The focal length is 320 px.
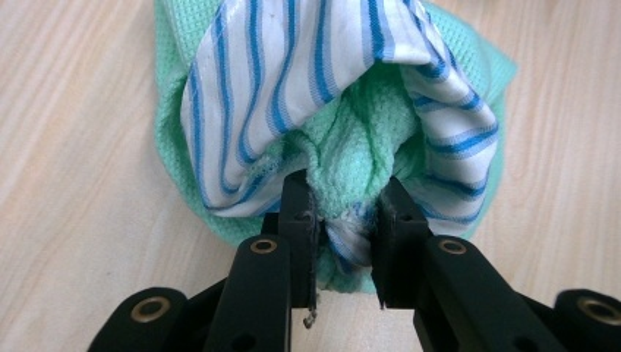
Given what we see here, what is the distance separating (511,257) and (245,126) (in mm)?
143

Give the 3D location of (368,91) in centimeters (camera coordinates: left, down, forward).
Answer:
(-1.7, -2.4, 9.1)

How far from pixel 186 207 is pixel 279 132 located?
0.254 ft

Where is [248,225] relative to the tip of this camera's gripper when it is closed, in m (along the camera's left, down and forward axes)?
(0.033, 0.011, 0.007)

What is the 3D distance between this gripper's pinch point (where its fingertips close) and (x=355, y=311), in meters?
0.060

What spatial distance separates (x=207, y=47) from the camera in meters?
0.095

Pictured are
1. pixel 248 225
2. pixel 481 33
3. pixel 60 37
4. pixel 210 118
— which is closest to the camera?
pixel 210 118

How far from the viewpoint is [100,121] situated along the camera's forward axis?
14.2 cm

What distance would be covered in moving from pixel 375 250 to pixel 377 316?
0.067m

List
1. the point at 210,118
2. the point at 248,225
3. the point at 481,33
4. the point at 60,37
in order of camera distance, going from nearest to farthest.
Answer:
1. the point at 210,118
2. the point at 248,225
3. the point at 60,37
4. the point at 481,33

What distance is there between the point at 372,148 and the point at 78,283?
0.130 meters

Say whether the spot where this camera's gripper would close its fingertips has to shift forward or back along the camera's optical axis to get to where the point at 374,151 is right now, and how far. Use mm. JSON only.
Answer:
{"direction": "back", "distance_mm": 22}

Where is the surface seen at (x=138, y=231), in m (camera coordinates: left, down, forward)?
(0.074, 0.023, 0.136)

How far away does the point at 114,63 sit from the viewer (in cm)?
14.7

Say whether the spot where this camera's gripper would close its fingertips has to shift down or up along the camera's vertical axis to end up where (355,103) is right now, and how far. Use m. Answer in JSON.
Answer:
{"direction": "up", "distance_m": 0.029}

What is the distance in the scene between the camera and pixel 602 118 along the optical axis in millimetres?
174

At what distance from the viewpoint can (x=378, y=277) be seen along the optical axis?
8.6 cm

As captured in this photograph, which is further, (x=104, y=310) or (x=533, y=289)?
(x=533, y=289)

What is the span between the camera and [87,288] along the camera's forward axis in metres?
0.129

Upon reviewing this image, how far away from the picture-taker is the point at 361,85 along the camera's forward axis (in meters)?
0.093

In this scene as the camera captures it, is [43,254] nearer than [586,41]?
Yes

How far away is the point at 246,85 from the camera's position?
0.090 metres

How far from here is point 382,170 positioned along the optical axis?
0.091 m

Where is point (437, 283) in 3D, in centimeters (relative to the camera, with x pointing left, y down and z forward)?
(-2.7, 2.3, 6.6)

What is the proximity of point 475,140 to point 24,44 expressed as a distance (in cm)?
19.1

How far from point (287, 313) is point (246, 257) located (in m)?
0.018

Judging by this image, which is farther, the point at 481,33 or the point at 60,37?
the point at 481,33
